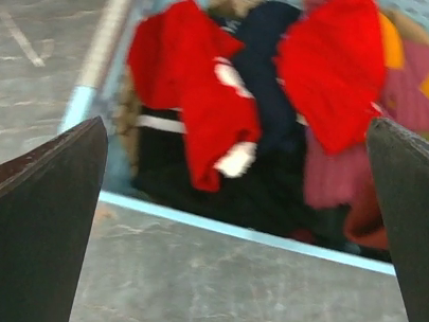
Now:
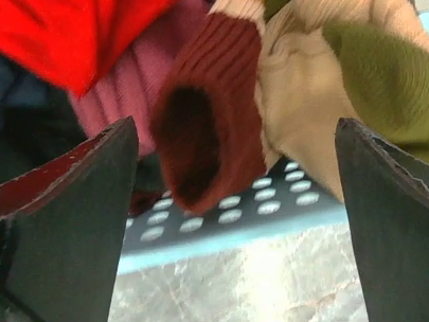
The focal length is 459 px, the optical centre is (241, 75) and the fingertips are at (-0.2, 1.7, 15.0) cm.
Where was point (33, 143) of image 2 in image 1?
[273, 172]
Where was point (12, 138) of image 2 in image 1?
[263, 163]
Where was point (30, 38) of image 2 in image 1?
[320, 118]
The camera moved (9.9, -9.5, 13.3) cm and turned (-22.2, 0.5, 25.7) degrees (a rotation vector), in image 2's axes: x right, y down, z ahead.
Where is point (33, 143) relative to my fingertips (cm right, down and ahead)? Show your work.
Match in image 1: (273, 172)
Lens distortion: small
With the camera's turn undone = (273, 172) rotated by (22.2, -0.5, -25.7) degrees = (268, -25)
Shift in x = 268 - 33 = 235 px
Pixels from centre = 268 - 241 = 27 px
Depth = (focal length · move right - pixels from centre · move ahead) / shift = (459 · 9.9 - 27 · 13.3) / 235 = (4544.1 - 359.1) / 235 = 4185 / 235 = 17.8 cm
Right of the camera = (x - centre x) · depth / focal length = (33 - 241) · 17.8 / 459 = -8.1 cm
Down from the camera = (y - centre y) · depth / focal length = (143 - 75) · 17.8 / 459 = 2.6 cm
From the fingertips = (right, down, depth) - fingertips = (-8.1, 2.6, 17.8) - (-0.2, 1.7, 15.0) = (-7.9, 0.9, 2.8) cm
If I closed now, would that point be between the fingertips? no
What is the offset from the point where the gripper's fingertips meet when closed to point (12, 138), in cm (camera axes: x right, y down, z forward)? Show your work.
Match in image 1: (263, 163)
Lens distortion: small
With the camera's turn undone = (263, 163) rotated by (22.2, -0.5, -25.7) degrees = (255, -29)
Shift in x = 255 - 12 = 243 px
Pixels from centre = 255 - 241 = 14 px
Depth = (focal length · move right - pixels from centre · move ahead) / shift = (459 · 9.9 - 14 · 13.3) / 243 = (4544.1 - 186.2) / 243 = 4357.9 / 243 = 17.9 cm
Right of the camera = (x - centre x) · depth / focal length = (12 - 241) · 17.9 / 459 = -8.9 cm
Down from the camera = (y - centre y) · depth / focal length = (138 - 75) · 17.9 / 459 = 2.5 cm
From the fingertips = (right, down, depth) - fingertips = (-8.9, 2.5, 17.9) - (-0.2, 1.7, 15.0) = (-8.7, 0.8, 2.9) cm
If I closed now, would that point be between the fingertips? no
